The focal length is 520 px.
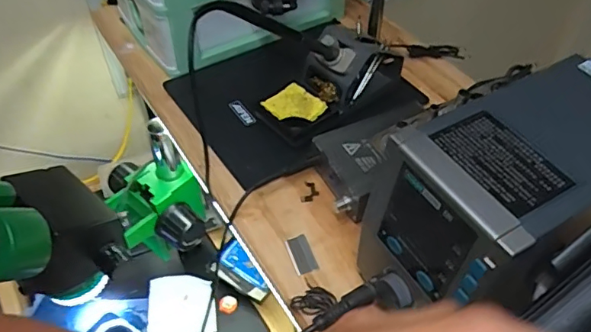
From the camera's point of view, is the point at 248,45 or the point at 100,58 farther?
the point at 100,58

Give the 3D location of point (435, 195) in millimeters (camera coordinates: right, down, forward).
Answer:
(84, 18, 311)

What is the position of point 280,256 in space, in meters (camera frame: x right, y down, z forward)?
(-0.014, 0.082, 0.472)

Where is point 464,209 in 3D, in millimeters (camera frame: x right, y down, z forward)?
(97, 25, 297)

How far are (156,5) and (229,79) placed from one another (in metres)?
0.11

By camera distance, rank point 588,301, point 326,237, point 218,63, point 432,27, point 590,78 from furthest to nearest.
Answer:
point 432,27, point 218,63, point 326,237, point 590,78, point 588,301

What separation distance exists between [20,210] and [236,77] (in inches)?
10.39

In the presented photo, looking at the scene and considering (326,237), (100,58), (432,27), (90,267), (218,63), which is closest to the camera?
(326,237)

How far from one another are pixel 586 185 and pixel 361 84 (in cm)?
29.4

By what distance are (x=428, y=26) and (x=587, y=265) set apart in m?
0.81

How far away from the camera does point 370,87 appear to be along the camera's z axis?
570 millimetres

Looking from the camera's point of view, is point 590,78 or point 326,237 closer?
point 590,78

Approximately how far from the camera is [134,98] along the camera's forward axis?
2.983 feet

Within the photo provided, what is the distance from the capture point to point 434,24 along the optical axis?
1.04 metres

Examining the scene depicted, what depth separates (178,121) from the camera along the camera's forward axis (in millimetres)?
581

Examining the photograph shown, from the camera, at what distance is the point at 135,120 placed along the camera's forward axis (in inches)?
36.31

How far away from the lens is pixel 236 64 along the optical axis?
637 millimetres

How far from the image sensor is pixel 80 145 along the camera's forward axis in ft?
2.87

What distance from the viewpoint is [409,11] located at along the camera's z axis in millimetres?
1020

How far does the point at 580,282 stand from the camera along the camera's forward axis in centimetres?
28.6

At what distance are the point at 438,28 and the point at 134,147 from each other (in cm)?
63.2

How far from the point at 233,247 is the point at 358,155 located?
316 millimetres

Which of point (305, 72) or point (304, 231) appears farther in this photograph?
point (305, 72)
